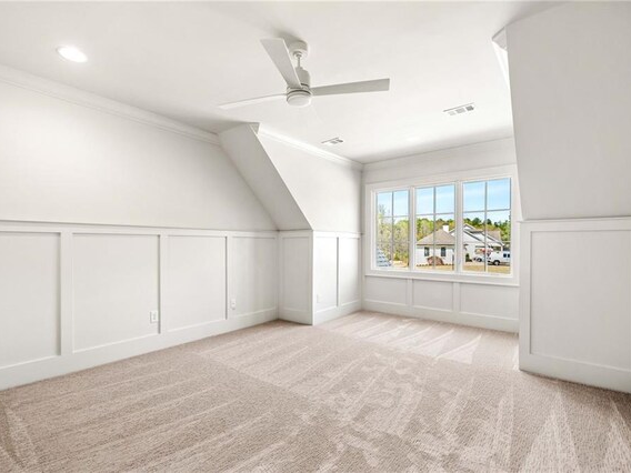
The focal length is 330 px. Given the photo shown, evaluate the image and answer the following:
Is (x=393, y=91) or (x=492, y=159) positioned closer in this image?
(x=393, y=91)

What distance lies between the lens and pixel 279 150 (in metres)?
4.25

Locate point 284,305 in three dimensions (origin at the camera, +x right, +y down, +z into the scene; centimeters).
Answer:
(-48, 108, 504)

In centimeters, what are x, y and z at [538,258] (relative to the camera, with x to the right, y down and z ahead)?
(207, 20, 309)

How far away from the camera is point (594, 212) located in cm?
284

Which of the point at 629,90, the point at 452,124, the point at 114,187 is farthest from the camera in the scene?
the point at 452,124

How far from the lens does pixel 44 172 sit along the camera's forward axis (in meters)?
2.80

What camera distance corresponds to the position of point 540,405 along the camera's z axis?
2.45m

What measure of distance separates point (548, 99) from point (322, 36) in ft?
5.40

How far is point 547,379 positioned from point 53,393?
13.6 ft

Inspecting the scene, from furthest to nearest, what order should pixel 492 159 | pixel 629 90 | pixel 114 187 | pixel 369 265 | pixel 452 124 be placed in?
pixel 369 265 > pixel 492 159 > pixel 452 124 > pixel 114 187 > pixel 629 90

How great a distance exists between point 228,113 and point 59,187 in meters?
1.75

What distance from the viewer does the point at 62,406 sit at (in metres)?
2.33

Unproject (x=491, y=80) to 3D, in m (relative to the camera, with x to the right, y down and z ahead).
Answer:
(1.48, -1.32, 2.79)

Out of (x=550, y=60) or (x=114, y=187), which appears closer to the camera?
(x=550, y=60)

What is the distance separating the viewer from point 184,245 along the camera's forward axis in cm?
388

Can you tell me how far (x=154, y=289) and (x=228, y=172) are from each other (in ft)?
5.83

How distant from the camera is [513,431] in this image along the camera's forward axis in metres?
2.11

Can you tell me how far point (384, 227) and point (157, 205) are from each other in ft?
12.0

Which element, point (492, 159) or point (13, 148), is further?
point (492, 159)

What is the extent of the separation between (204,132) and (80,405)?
10.2 feet

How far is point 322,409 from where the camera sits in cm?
236

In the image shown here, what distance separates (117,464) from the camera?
5.76ft
